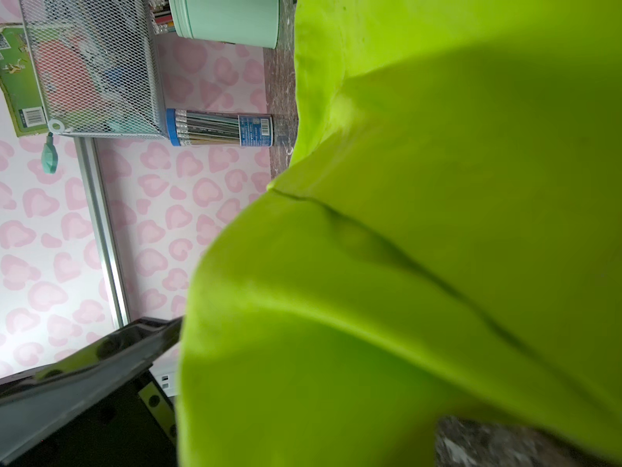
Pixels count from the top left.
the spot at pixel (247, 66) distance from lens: 67.7 centimetres
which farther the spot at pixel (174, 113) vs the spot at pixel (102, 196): The spot at pixel (102, 196)
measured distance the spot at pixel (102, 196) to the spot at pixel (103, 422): 66.5 centimetres
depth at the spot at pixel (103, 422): 11.8 centimetres
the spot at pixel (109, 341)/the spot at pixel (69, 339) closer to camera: The spot at pixel (109, 341)
